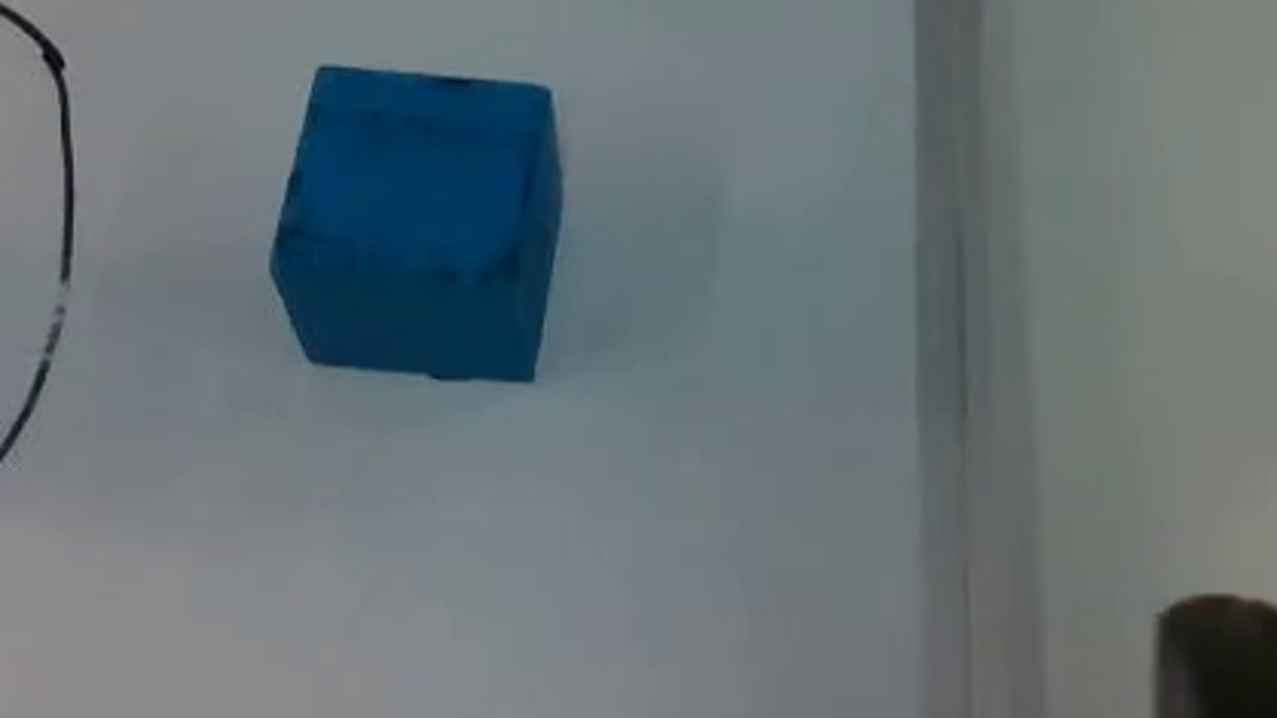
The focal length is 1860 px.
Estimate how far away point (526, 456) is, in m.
0.398
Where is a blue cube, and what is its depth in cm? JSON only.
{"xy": [423, 206], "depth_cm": 37.1}
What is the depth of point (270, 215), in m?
0.428
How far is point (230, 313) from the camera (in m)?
0.416
